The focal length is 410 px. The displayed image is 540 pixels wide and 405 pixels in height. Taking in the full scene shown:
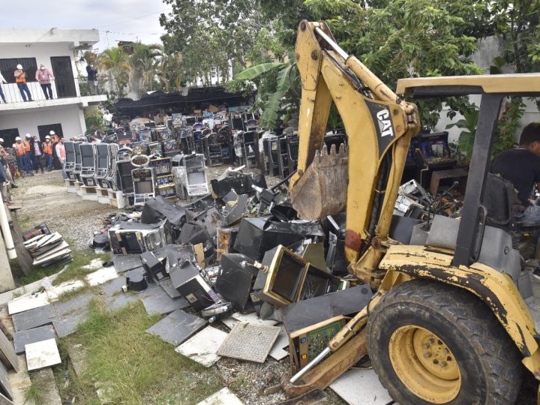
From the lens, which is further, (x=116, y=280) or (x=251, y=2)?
(x=251, y=2)

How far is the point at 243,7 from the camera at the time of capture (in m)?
25.9

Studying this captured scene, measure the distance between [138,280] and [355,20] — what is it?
7.22m

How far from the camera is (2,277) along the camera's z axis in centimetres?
680

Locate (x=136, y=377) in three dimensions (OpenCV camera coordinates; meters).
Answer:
(-1.43, 1.87, 4.39)

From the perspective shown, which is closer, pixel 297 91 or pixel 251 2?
pixel 297 91

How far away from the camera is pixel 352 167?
396cm

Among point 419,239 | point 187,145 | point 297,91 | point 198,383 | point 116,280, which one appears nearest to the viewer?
point 419,239

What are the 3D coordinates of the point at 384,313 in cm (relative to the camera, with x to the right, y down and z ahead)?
(92, 90, 334)

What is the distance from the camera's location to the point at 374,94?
3.69 metres

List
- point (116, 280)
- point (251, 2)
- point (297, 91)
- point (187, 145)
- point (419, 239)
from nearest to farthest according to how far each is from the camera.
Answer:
1. point (419, 239)
2. point (116, 280)
3. point (297, 91)
4. point (187, 145)
5. point (251, 2)

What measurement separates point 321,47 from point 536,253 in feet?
9.34

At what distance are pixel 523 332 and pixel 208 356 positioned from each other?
3167mm

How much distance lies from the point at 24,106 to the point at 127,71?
473 inches

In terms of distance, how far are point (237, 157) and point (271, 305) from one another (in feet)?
38.2

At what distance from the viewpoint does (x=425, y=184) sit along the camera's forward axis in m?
8.91

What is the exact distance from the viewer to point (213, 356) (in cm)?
465

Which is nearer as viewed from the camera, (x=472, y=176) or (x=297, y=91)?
(x=472, y=176)

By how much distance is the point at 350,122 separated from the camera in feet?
12.7

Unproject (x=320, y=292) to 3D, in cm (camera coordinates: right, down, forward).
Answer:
(63, 113, 516)

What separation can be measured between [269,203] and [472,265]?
528cm

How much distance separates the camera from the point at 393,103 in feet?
11.5

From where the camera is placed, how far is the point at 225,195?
958cm
